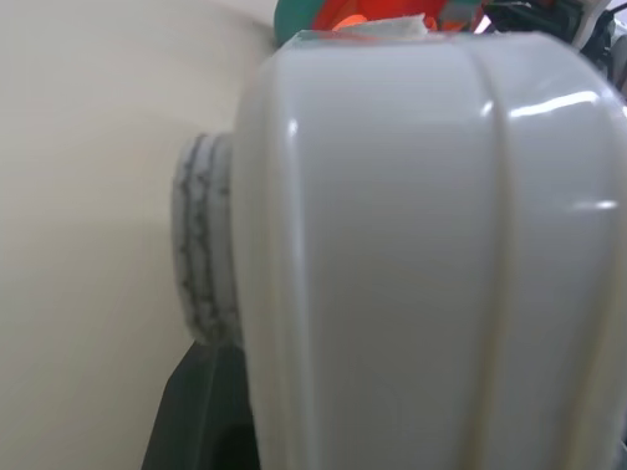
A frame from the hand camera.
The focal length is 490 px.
how far apart the spot at (x=207, y=438) and the spot at (x=179, y=392)
Give it in meters. Reply in plain English.

A straight line from the spot at (x=207, y=438) to the spot at (x=179, y=392) would be 0.010 metres long.

Quick one: depth of the spot at (x=169, y=440)? Give it in meters. Reply in plain English.

The depth of the spot at (x=169, y=440) is 0.060 metres.

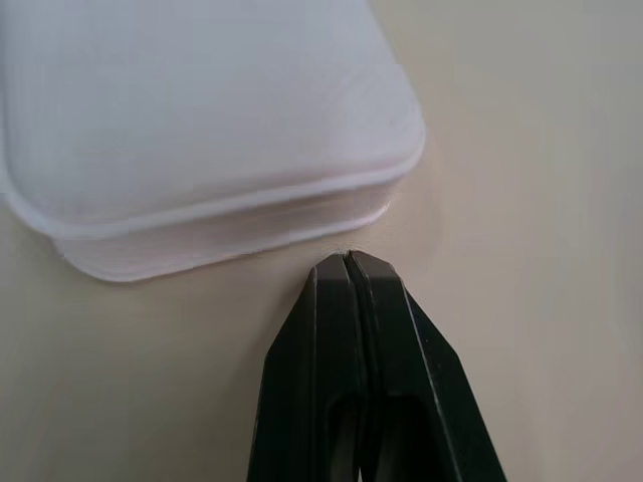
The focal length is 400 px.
how far apart the spot at (x=78, y=104) and the spot at (x=102, y=163)
Give it in meters. Reply in plain English.

A straight line from the spot at (x=78, y=104) to the spot at (x=102, y=163) would be 0.014 metres long.

Quick one: depth of the spot at (x=268, y=311)? Give it in meters. Reply in plain English.

The depth of the spot at (x=268, y=311) is 0.093 metres.

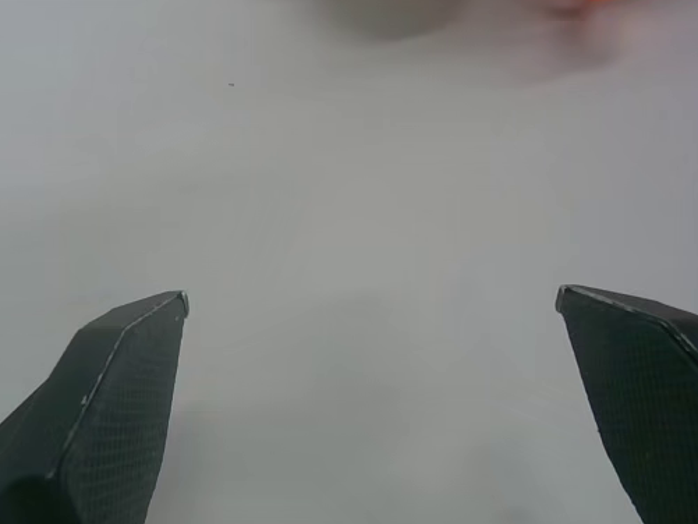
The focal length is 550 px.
how far apart the spot at (x=694, y=489) and the spot at (x=75, y=474)
Give it in meters. Reply in plain English.

A straight line from the spot at (x=694, y=489) to the spot at (x=75, y=474) would be 0.072 metres long.

Quick one: depth of the spot at (x=75, y=474)? Give it in meters. Reply in plain English.

The depth of the spot at (x=75, y=474) is 0.056 metres.

